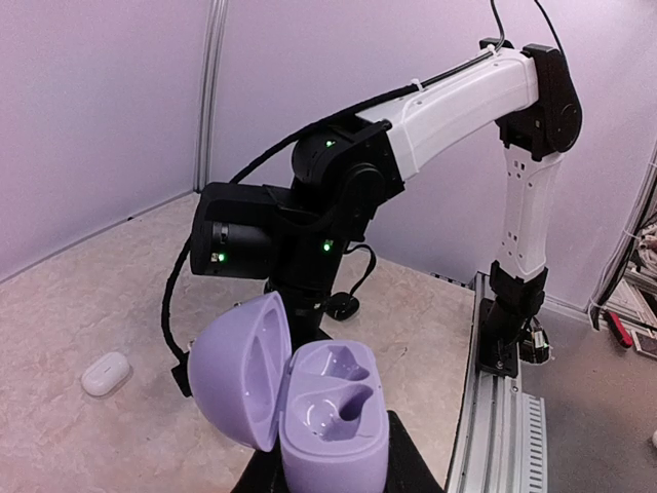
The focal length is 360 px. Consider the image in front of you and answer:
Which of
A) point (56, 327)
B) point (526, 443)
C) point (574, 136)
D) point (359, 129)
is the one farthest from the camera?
point (56, 327)

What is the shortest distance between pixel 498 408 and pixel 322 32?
29.90 inches

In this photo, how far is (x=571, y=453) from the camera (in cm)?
34.9

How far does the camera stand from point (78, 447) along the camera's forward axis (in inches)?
10.59

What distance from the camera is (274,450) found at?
0.209ft

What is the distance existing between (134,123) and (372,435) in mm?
787

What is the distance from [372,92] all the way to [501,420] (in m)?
0.633

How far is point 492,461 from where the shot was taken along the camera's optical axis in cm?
34.4

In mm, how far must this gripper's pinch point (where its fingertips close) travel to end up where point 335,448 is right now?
38

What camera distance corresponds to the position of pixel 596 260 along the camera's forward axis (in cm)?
62.8

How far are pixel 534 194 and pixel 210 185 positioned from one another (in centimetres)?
35.1

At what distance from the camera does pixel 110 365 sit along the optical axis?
1.156 ft

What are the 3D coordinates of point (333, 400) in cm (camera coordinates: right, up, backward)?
(0.1, -3.2, -7.3)

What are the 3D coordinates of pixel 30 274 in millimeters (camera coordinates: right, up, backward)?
(-509, -47, -469)

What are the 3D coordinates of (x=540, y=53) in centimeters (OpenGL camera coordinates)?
(19.4, 17.8, -26.1)

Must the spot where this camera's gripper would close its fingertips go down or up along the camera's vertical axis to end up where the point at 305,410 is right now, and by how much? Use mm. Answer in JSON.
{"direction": "up", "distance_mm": 17}

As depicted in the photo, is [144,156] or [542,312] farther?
[144,156]

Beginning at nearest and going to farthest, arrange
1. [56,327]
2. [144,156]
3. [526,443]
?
[526,443], [56,327], [144,156]

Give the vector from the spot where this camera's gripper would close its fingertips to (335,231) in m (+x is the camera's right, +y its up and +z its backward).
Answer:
(0.003, 0.062, -0.174)

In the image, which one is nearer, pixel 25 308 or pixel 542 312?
pixel 25 308

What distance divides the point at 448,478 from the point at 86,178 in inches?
30.07

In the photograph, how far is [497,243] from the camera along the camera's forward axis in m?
0.722

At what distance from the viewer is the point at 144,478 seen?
0.876 ft

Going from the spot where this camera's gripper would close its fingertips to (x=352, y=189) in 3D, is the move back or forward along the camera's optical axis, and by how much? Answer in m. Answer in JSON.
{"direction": "forward", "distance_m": 0.155}

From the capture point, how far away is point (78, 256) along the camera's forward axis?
0.549 meters

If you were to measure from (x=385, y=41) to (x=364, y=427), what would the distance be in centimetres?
73.8

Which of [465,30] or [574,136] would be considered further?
[465,30]
